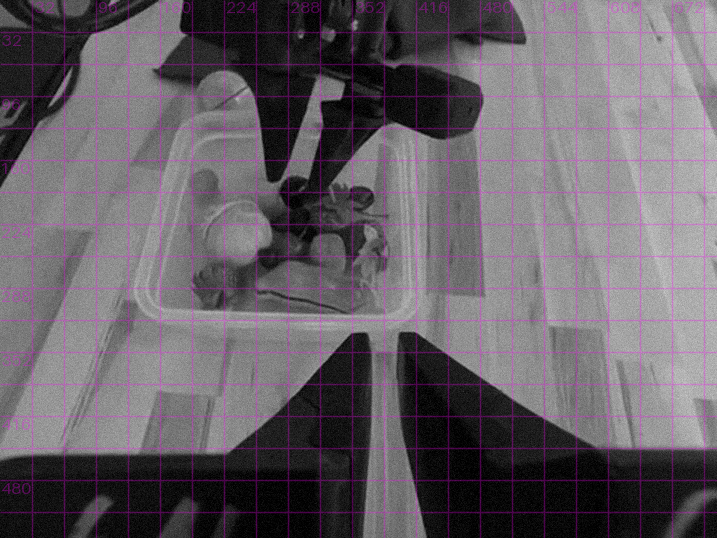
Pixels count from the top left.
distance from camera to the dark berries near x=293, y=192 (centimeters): 37
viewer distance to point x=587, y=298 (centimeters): 36
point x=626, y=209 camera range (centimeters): 41
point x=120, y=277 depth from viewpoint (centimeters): 36
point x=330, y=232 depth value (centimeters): 35
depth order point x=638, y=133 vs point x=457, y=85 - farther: point x=638, y=133
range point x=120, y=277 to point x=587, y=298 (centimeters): 35
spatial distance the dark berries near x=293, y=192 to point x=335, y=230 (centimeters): 5
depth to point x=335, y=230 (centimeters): 35
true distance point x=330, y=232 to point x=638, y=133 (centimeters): 31
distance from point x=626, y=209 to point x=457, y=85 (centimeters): 22
